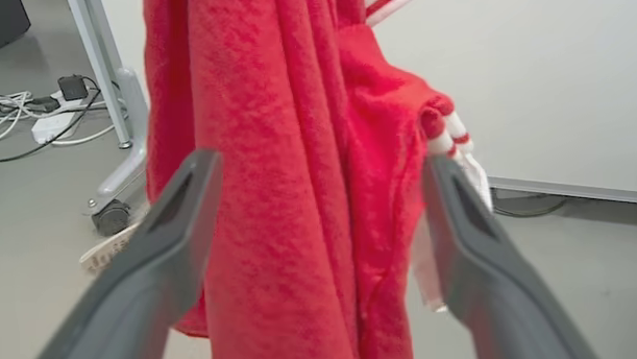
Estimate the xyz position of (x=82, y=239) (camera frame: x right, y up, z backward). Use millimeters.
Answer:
(-417, -105, -913)

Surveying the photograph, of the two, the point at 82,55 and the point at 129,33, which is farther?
the point at 82,55

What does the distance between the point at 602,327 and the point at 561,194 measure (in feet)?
0.667

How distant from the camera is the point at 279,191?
12.7 cm

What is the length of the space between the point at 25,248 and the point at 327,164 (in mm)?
940

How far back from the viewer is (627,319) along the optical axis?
0.656 m

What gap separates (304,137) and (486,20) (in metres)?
0.596

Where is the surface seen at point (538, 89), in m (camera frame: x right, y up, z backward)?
(0.299, 0.123, -0.682)

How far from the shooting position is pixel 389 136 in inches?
5.60

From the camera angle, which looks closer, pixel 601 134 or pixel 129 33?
pixel 601 134

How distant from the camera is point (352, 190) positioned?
0.145m

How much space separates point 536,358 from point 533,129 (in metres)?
0.717

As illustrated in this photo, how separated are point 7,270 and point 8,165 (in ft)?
1.246

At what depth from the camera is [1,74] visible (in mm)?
1680

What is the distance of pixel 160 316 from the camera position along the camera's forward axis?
0.078 m

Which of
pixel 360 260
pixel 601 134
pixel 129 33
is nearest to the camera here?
pixel 360 260

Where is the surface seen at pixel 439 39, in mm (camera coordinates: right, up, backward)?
(165, 193, -685)

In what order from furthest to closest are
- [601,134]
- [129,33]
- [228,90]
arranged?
[129,33], [601,134], [228,90]

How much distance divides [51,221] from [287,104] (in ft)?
3.208

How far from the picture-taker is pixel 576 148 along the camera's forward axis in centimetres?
71.6

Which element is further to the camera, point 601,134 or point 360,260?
point 601,134

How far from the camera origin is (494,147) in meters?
0.759

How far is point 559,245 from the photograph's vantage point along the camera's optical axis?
0.771 metres
